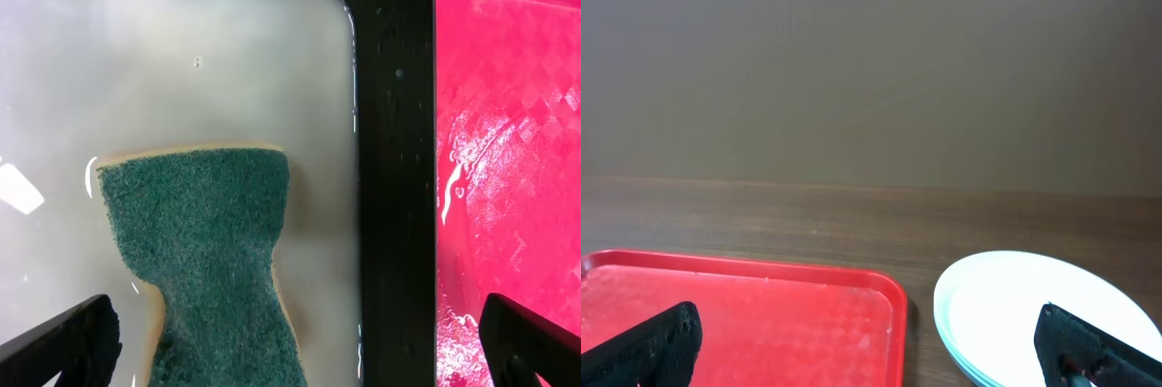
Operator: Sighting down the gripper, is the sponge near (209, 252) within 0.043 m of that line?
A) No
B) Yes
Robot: B) Yes
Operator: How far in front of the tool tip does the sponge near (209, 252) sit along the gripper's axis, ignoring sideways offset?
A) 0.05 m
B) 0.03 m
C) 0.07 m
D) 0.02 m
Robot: D) 0.02 m
